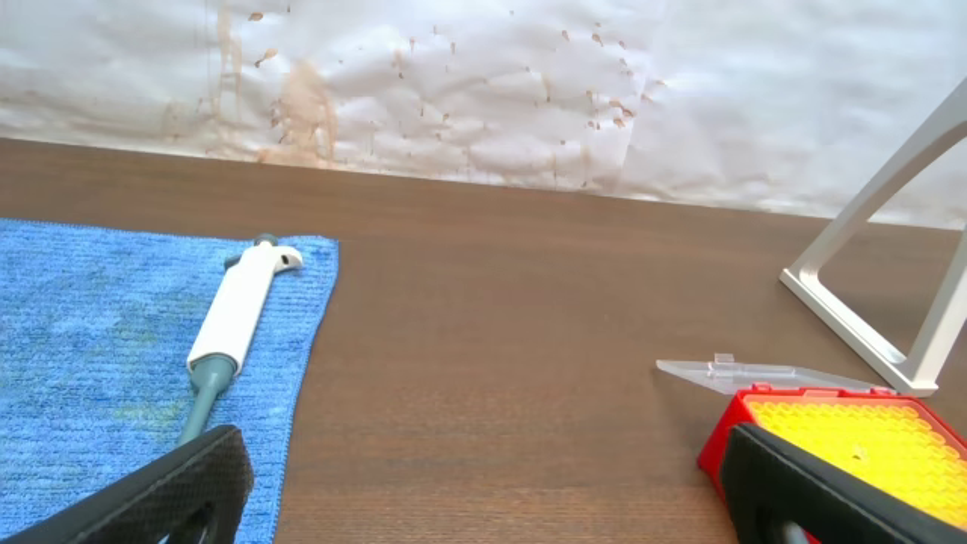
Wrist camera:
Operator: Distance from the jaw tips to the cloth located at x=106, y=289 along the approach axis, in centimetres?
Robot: 22.6 centimetres.
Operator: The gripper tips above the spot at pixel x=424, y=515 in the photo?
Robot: Yes.
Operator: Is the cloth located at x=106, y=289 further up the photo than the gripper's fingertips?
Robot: Yes.
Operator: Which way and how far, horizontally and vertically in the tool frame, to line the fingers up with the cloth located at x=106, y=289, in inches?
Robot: 11.2 inches to the left and 3.8 inches down.
